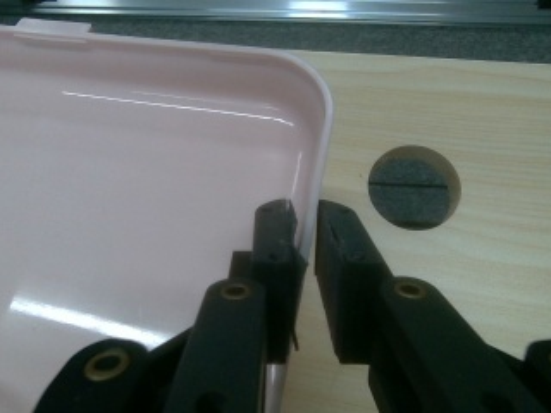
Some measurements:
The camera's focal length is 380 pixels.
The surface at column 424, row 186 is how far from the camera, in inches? 8.6 inches
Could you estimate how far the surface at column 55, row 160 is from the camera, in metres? 0.182 metres
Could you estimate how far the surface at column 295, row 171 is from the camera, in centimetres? 16.9 centimetres
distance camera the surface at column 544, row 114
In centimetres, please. 21.2 centimetres
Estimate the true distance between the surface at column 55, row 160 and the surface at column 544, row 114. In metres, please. 0.263 metres
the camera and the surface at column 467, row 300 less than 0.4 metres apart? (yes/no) yes
